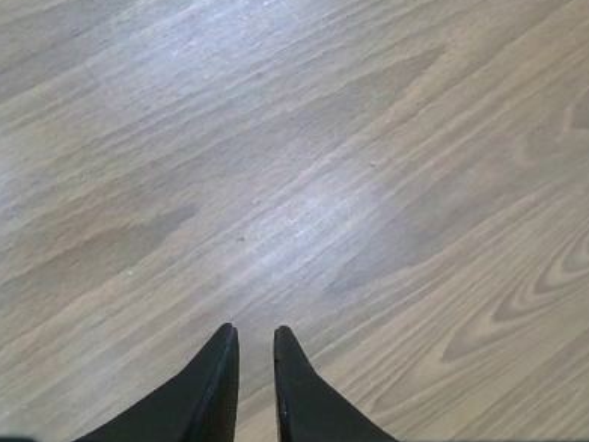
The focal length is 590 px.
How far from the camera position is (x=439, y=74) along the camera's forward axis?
10.77 inches

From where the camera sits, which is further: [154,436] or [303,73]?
[303,73]

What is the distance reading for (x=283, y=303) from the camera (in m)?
0.255

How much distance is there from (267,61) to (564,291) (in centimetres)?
20.5

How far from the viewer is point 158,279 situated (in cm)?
23.2

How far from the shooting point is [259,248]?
0.814 ft

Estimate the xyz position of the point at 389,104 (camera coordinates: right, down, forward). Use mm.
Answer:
(42, -51, 265)

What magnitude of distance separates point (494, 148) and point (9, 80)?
215 mm

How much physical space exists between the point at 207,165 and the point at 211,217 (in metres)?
0.021

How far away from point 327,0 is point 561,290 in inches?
7.78

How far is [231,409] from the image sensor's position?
0.425 ft

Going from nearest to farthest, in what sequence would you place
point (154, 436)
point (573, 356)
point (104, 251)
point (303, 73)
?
point (154, 436)
point (104, 251)
point (303, 73)
point (573, 356)

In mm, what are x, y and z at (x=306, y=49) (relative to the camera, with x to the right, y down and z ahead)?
(5, -70, 247)

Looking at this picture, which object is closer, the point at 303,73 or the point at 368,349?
the point at 303,73

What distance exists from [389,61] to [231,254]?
0.109 m

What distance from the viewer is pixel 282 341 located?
0.130m

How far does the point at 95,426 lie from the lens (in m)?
0.228

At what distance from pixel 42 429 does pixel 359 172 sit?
0.167 metres

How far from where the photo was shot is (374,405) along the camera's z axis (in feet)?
0.922

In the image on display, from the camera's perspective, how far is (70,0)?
209mm

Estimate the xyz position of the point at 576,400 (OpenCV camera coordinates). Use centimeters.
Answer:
(16.3, 10.4, 33.8)

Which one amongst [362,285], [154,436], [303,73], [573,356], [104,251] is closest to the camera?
[154,436]

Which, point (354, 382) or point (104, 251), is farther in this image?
point (354, 382)
